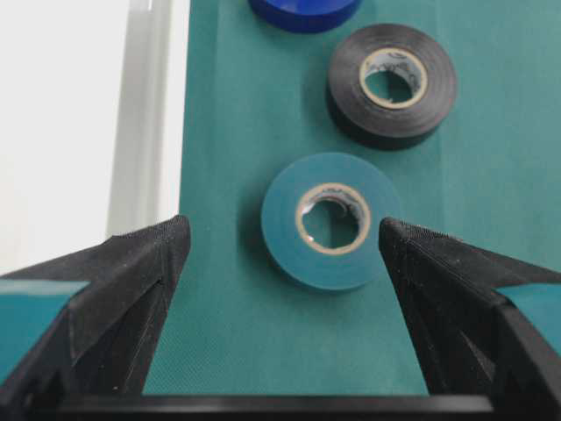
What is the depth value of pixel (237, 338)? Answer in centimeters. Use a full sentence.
The image puts pixel (237, 338) at a depth of 27.3 centimeters.

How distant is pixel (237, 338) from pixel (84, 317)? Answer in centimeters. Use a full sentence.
The Euclidean distance from pixel (84, 317) to pixel (237, 338) measures 17.8 centimeters.

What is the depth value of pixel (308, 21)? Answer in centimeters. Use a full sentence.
Measured from the camera, pixel (308, 21) is 31.9 centimeters away.

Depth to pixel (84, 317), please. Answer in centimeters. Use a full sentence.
The camera's distance to pixel (84, 317) comes out to 10.2 centimeters.

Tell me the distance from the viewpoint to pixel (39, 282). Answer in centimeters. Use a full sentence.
The estimated depth of pixel (39, 282) from the camera is 10.4 centimeters.

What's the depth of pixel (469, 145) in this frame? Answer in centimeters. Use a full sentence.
From the look of it, pixel (469, 145) is 31.2 centimeters from the camera.

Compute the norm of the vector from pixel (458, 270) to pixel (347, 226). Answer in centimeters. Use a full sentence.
The straight-line distance between pixel (458, 270) and pixel (347, 226) is 18.4 centimeters.

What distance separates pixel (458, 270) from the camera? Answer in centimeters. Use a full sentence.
Relative to the camera, pixel (458, 270) sits at a depth of 11.0 centimeters.

